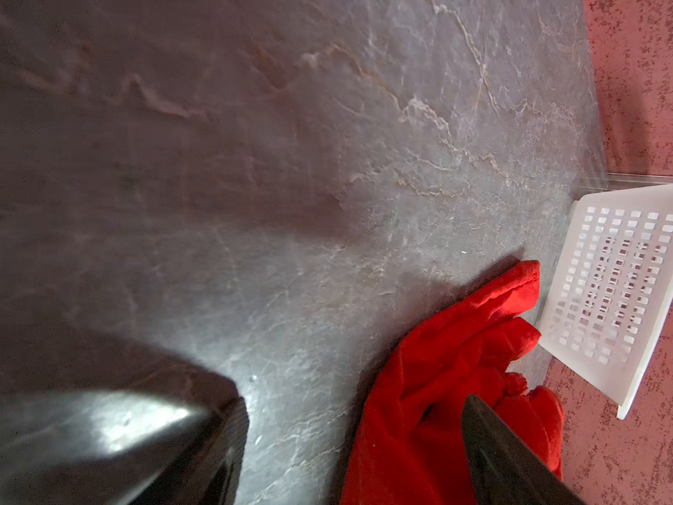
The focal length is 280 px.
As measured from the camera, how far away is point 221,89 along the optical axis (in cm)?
7.4

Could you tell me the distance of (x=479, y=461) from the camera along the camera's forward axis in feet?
0.267

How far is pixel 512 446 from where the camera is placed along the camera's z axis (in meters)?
0.068

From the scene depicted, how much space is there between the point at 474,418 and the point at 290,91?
0.107 m

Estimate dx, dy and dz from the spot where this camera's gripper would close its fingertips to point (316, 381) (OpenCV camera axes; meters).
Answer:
(-0.013, 0.001, 0.027)

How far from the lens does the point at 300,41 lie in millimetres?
83

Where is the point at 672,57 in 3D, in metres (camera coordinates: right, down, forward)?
(0.339, -0.183, 0.263)

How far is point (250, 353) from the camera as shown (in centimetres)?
9.8

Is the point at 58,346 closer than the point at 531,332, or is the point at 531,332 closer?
the point at 58,346

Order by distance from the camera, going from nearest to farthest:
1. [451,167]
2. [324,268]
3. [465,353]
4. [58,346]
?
[58,346] < [324,268] < [451,167] < [465,353]

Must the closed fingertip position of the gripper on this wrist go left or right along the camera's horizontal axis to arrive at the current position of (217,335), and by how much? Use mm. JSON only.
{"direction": "left", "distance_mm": 41}

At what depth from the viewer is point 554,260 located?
363mm

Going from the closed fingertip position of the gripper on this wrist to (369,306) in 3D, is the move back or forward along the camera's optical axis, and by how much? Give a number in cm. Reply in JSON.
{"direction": "forward", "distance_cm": 3.8}

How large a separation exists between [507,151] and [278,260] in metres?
0.181

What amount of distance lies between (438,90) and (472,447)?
0.439 ft

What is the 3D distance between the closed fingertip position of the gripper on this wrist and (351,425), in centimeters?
6.2

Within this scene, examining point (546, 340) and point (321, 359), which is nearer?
point (321, 359)

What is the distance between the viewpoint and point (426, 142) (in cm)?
13.2

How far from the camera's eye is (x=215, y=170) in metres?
0.077

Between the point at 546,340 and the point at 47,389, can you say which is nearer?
the point at 47,389

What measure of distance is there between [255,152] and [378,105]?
5.3cm

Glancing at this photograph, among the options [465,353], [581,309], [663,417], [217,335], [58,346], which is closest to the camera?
[58,346]

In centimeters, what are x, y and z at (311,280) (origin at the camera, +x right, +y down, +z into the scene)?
(-0.9, 1.0, 10.7)

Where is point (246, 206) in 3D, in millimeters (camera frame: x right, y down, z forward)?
(-26, -12, 85)

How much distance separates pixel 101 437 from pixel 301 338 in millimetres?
59

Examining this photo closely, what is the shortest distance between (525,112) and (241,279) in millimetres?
222

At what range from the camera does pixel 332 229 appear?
107 mm
